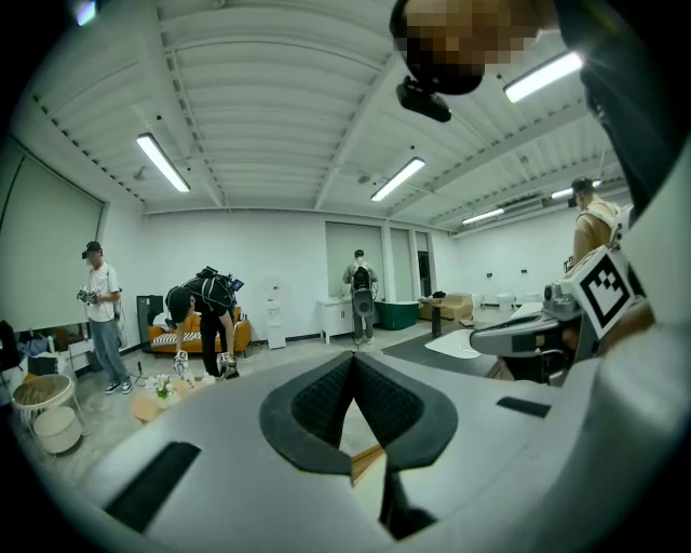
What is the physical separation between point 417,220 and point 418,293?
1996 mm

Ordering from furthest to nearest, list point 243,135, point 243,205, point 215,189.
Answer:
point 243,205 > point 215,189 > point 243,135

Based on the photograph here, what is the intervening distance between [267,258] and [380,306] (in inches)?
96.82

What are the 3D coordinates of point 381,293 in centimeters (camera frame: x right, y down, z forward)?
(79.7, 47.9, 396.6)

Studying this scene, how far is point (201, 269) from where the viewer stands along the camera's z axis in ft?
7.717

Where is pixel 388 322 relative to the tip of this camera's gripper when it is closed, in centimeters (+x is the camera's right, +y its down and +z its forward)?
(80.7, 96.9, 319.8)

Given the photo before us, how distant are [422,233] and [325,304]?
3707 millimetres

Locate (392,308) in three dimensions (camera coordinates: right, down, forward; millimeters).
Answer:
(859, 689, 3158)

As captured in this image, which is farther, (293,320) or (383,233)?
(383,233)

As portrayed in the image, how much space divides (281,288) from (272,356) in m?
1.210

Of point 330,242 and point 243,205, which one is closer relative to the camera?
point 243,205

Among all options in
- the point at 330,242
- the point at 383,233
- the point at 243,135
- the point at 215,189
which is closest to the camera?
the point at 243,135

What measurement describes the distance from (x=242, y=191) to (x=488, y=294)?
262.08 inches

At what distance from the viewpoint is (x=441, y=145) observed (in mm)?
1655

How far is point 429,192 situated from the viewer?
260.0cm

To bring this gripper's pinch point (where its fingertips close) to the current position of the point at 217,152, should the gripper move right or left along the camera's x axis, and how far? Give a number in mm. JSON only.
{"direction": "left", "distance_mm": 1681}

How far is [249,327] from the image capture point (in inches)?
103.47

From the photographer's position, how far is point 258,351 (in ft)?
7.778

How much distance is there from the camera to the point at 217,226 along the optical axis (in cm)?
250.1

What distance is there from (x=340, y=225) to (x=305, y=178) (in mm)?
1387

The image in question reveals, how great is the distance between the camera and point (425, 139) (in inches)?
62.84

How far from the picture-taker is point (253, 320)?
8.809 feet

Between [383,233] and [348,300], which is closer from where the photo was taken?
[348,300]

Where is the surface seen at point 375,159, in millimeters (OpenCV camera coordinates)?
(367, -1633, 2032)

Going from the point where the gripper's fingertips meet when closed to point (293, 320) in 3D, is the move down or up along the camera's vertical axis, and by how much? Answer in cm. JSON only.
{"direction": "down", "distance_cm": 83.6}

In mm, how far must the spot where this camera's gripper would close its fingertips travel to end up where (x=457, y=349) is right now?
775

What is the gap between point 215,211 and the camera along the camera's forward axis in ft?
8.159
